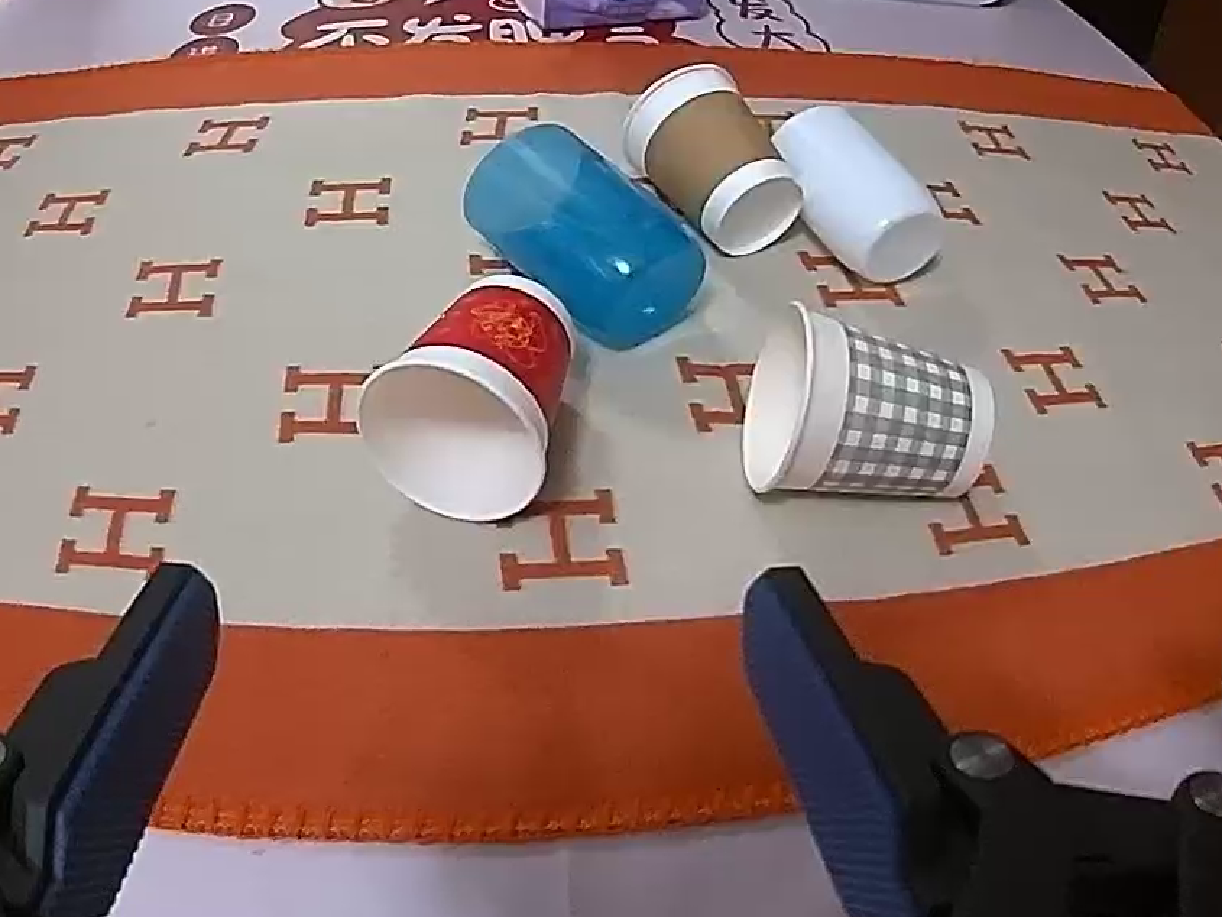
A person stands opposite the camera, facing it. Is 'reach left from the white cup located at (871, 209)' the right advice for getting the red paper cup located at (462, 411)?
no

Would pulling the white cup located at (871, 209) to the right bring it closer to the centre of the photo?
no

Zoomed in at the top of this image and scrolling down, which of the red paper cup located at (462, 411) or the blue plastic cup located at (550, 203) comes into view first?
the blue plastic cup

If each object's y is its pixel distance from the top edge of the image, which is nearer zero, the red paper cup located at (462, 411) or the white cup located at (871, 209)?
the white cup

